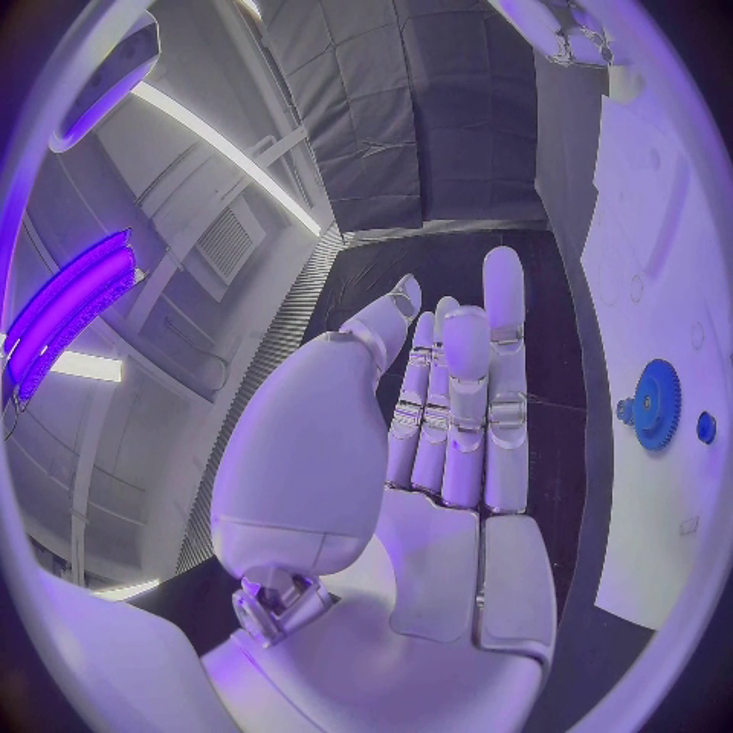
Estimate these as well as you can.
distance from the point at 355,252 to the point at 315,280 (inches): 13
distance from the point at 452,150 to the point at 504,171 (inches): 13
distance from the point at 249,209 to the point at 219,448 (inches): 59
the point at 315,280 z distance from camera (inches): 54
measured depth of the point at 355,252 (inches): 53
